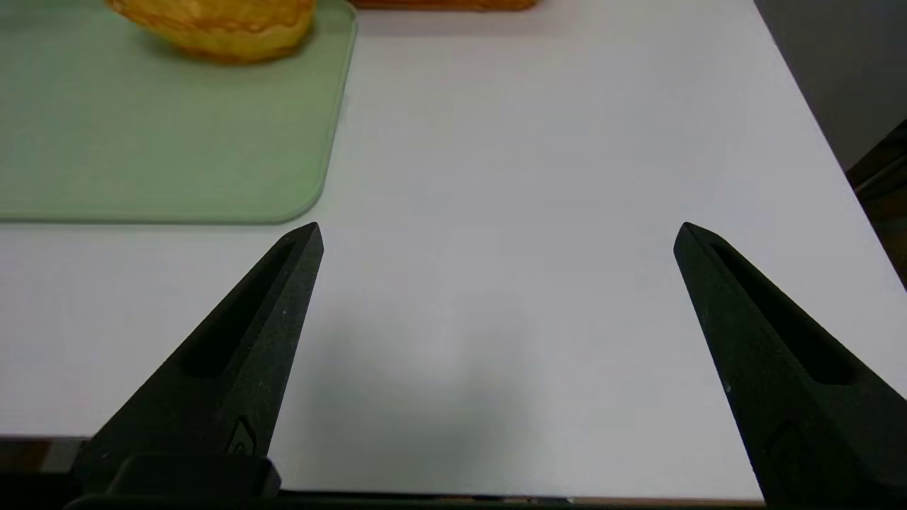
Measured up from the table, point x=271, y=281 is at nineteen centimetres.
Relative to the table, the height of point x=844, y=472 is twenty centimetres.
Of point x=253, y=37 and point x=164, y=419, point x=164, y=419 is higher.
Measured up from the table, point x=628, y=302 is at zero centimetres.
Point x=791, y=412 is nineteen centimetres above the table.
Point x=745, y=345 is nineteen centimetres above the table.
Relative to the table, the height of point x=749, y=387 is eighteen centimetres.
